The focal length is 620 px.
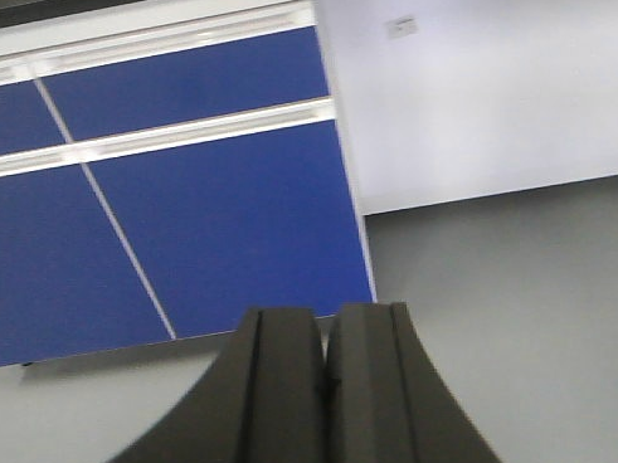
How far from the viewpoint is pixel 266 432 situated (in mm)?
86

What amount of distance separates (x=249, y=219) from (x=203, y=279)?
0.159 metres

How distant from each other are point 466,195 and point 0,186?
0.934 metres

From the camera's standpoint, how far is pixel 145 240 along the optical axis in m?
1.028

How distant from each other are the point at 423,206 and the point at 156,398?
2.287 ft

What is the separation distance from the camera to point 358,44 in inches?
45.62

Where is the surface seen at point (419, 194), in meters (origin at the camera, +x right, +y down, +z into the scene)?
(0.250, -0.083, 1.391)

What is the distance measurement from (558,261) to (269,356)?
1221mm

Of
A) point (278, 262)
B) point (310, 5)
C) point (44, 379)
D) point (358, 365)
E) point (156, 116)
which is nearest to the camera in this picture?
point (358, 365)

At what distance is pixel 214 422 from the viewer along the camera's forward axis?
0.268 feet

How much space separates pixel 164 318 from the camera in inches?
45.03

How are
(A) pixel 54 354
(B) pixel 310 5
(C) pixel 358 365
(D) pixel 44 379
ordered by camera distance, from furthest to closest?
(D) pixel 44 379
(A) pixel 54 354
(B) pixel 310 5
(C) pixel 358 365

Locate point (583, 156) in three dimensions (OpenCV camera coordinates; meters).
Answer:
(0.596, -0.163, 1.332)

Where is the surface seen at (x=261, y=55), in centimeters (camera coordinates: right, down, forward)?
(-6.4, -23.7, 82.7)

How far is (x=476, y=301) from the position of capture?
3.900ft

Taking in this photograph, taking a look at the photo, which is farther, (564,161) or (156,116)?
(564,161)

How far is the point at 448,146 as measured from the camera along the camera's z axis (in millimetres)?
1311

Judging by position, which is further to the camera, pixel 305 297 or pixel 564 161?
pixel 564 161

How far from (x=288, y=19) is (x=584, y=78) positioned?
2.331ft

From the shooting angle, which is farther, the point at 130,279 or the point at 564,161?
the point at 564,161

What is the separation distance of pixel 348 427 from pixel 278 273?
1005 millimetres

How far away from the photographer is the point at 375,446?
0.264 feet

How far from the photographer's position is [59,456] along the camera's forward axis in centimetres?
114.8
